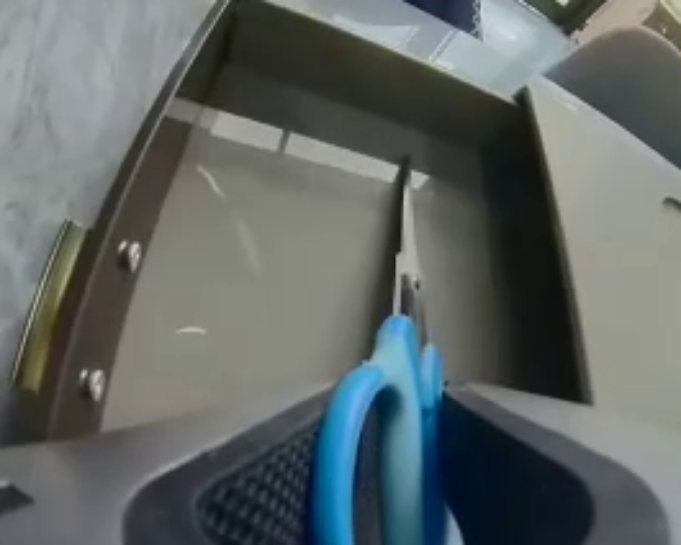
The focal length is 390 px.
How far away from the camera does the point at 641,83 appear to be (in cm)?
33.8

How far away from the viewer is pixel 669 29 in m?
1.45

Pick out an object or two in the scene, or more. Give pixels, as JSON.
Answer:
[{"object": "scissors", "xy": [379, 497]}]

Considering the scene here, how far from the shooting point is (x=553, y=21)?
197.8cm

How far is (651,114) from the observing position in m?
0.36

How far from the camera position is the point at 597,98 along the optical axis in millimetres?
345
